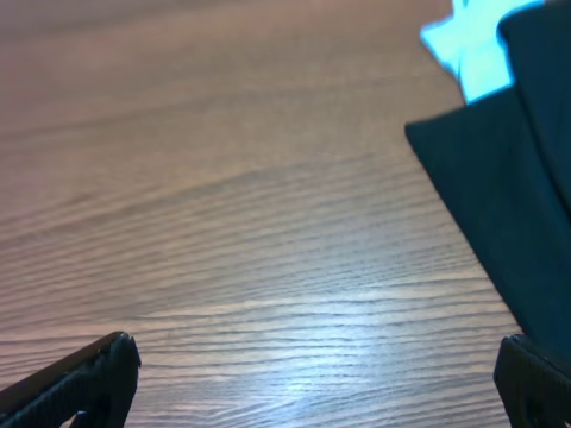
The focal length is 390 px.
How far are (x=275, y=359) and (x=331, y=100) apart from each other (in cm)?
24.5

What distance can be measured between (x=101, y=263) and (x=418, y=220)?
0.266 meters

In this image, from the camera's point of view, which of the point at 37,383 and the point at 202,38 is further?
the point at 202,38

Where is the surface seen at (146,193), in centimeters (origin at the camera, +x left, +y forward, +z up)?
(12.6, 36.2, 1.9)

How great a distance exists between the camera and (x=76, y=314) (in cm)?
32.0

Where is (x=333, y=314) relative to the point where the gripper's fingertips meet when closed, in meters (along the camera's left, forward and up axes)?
(-0.029, 0.191, -0.040)

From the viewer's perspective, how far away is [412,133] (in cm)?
34.0

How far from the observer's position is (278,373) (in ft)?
0.896

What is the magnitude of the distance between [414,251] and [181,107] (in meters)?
0.273

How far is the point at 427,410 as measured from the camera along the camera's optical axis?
246 millimetres

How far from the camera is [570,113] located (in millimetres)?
308

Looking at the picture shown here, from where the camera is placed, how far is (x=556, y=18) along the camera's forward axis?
1.170 feet

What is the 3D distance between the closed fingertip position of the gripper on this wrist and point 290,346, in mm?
195

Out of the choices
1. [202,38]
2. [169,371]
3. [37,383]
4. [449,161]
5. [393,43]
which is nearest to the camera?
[37,383]

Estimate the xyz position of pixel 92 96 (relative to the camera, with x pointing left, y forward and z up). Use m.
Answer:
(0.209, 0.433, 0.127)

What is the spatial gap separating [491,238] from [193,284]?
238 millimetres

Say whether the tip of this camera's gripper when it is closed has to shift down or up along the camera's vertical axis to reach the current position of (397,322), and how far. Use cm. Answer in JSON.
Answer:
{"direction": "down", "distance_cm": 4.4}

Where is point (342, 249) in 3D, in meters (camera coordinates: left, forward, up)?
(-0.046, 0.307, -0.028)

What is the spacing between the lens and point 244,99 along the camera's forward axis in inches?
15.64

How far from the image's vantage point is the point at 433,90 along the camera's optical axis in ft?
1.193

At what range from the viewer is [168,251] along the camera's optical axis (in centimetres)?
33.2

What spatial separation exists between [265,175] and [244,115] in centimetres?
7.6

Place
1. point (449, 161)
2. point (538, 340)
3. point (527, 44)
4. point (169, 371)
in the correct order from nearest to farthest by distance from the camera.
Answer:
point (538, 340)
point (169, 371)
point (449, 161)
point (527, 44)

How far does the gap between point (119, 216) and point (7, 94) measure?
0.776 feet

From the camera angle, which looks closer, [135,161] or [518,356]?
[518,356]

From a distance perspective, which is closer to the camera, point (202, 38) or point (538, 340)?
point (538, 340)

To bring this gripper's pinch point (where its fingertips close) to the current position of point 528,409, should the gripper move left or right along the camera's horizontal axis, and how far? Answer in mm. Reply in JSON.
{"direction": "right", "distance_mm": 45}
